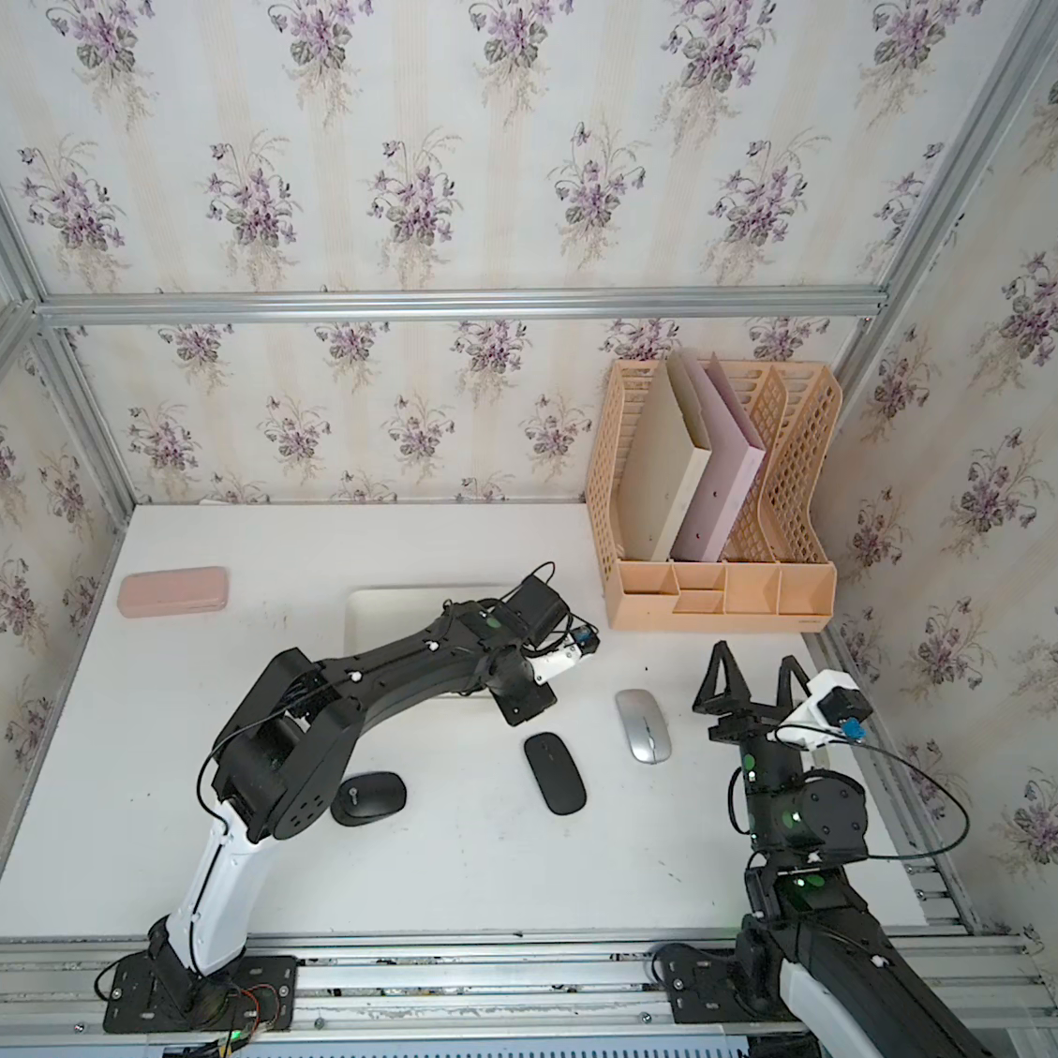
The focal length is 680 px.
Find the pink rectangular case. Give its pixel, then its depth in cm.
(205, 590), 109.0 cm
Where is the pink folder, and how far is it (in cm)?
(737, 451), 89.6 cm
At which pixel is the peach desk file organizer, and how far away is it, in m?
(775, 572), 1.024 m
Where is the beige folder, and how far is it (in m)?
(664, 446), 1.025 m
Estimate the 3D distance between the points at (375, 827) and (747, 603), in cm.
64.4
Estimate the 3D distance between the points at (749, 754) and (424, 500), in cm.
72.5
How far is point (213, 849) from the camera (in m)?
0.584
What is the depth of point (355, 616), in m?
1.026
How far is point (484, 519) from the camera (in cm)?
124.9
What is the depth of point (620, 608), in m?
1.010
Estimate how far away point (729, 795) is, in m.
0.749
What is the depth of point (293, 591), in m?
1.104
